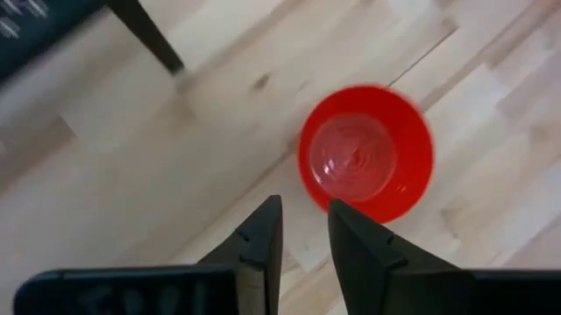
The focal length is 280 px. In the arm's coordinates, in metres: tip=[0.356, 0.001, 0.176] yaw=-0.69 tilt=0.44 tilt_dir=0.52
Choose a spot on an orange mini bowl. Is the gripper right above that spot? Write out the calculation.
Orange mini bowl: pixel (365, 149)
Going straight down, the gripper lands at: (266, 191)
Offset right in the image ≈ 0.095 m
Offset up in the image ≈ 0.041 m
Image right, in the arm's axes = (cos(yaw), sin(yaw)) = (cos(-0.69), sin(-0.69)) = (0.771, -0.637)
Image up, in the arm's axes = (-sin(yaw), cos(yaw)) = (0.637, 0.771)
Move = offset right * image right + offset up * image up = 0.095 * (0.771, -0.637) + 0.041 * (0.637, 0.771) = (0.099, -0.029) m
Target = tip + move = (0.356, 0.001) + (0.099, -0.029) = (0.455, -0.028) m
Length of the move = sqrt(0.099^2 + (-0.029)^2) = 0.103 m
Lined up (within 0.02 m)? 0.103 >= 0.02, so no
